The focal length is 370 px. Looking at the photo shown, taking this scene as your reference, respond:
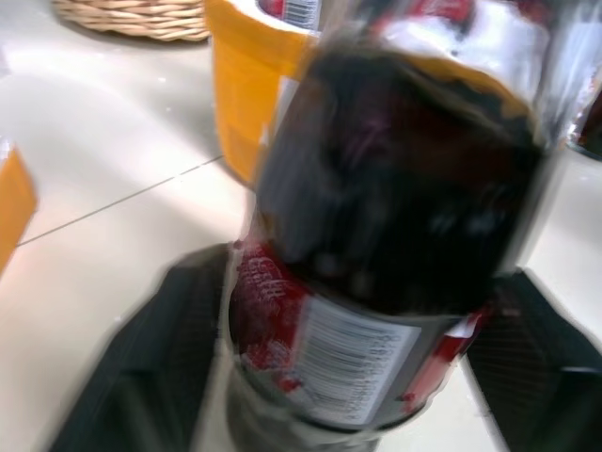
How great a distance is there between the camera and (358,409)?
6.9 cm

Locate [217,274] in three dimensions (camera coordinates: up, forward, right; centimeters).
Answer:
(-1.0, 8.3, -1.9)

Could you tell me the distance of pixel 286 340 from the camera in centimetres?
6.5

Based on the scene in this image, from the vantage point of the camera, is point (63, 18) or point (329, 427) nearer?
point (329, 427)

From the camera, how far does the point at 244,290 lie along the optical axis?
0.235 ft

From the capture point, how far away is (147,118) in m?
0.264

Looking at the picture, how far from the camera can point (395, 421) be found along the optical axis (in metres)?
0.077

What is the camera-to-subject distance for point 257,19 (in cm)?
16.1

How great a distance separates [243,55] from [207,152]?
0.086 m

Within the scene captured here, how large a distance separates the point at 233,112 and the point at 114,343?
0.160 metres

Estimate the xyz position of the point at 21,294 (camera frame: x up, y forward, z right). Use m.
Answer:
(-0.029, 0.156, -0.120)

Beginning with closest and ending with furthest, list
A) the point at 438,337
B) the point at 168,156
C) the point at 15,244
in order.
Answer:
the point at 438,337 < the point at 15,244 < the point at 168,156

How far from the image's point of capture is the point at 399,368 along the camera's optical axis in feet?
0.212

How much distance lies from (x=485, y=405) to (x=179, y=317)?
64 mm

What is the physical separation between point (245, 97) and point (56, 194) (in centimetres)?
11.6

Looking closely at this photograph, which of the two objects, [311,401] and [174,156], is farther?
[174,156]

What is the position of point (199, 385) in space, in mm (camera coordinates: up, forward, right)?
(-30, 71, -19)

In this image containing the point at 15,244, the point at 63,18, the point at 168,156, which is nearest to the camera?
the point at 15,244

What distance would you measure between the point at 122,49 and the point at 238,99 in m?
0.213

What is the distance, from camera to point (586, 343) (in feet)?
0.204

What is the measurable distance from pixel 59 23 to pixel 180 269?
0.400 metres

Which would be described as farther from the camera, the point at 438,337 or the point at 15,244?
the point at 15,244

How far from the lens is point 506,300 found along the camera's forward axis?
0.233 ft
